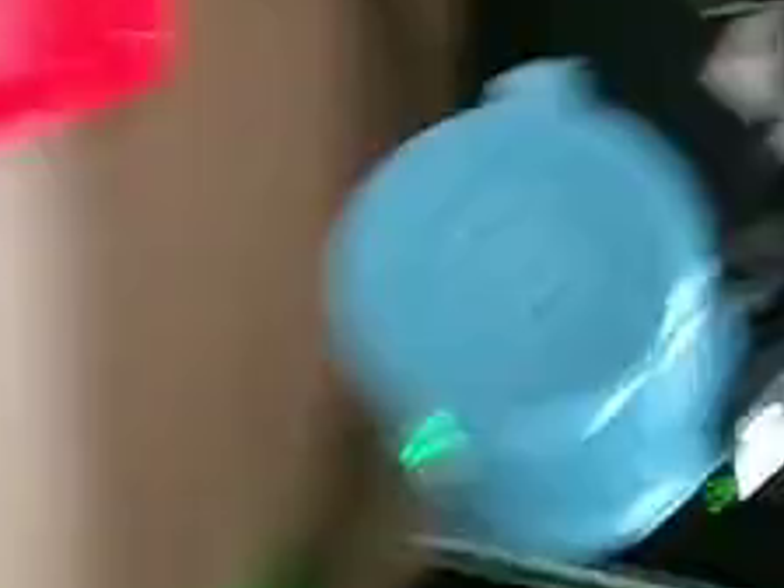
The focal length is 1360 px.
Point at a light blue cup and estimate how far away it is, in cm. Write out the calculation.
Pixel: (533, 320)
Edge pixels: (421, 138), (679, 504)
Apparent size = √((679 − 421)² + (504 − 138)²) = 448 px
True size ≈ 10.9 cm
Depth = focal length × true size ÷ apparent size = 1360 × 10.9 ÷ 448 = 33.1 cm
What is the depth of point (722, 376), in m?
0.329
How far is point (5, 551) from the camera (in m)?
0.852
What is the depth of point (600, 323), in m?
0.313
